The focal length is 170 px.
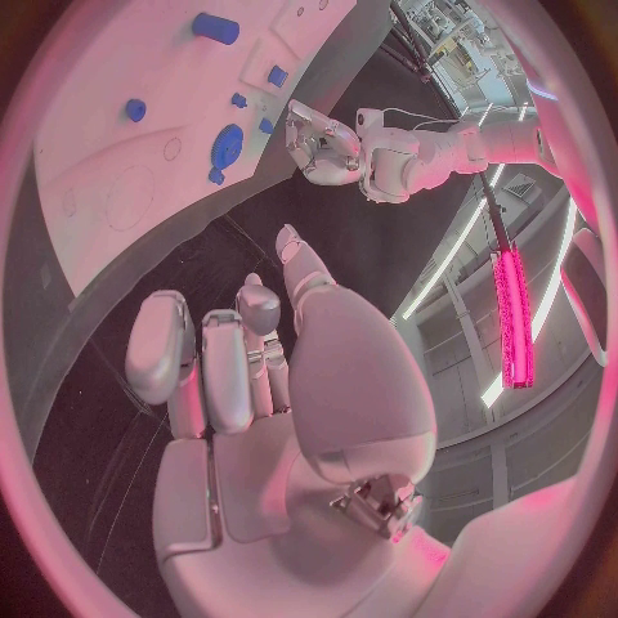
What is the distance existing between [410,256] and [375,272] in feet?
0.972

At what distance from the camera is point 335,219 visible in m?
1.042

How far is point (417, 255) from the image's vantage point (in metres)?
1.131

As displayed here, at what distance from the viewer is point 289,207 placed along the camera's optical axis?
991mm

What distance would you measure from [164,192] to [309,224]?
0.966 m

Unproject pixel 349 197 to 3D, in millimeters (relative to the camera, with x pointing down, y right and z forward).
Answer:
(-555, 291, 978)

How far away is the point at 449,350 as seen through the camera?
2.086 meters

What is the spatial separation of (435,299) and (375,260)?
8.248 ft

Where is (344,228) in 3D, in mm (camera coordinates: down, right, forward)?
(-418, 270, 1066)

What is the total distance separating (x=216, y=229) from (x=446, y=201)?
1.550 metres

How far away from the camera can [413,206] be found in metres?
0.990

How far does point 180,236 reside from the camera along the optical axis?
260 mm

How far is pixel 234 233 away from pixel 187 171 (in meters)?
0.654

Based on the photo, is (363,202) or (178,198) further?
(363,202)

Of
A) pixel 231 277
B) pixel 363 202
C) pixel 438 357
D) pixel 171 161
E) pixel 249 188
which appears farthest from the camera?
pixel 438 357

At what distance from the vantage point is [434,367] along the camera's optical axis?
7.247ft

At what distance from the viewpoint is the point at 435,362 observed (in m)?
2.213

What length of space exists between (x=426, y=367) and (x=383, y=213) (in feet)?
7.338

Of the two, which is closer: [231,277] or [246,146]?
[246,146]

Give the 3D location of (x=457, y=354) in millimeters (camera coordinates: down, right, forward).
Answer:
(558, 2343, 1980)

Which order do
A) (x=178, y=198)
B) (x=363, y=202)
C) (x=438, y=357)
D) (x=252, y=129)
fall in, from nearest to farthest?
(x=178, y=198), (x=252, y=129), (x=363, y=202), (x=438, y=357)

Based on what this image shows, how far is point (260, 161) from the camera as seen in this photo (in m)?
0.362

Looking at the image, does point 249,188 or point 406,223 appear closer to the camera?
point 249,188
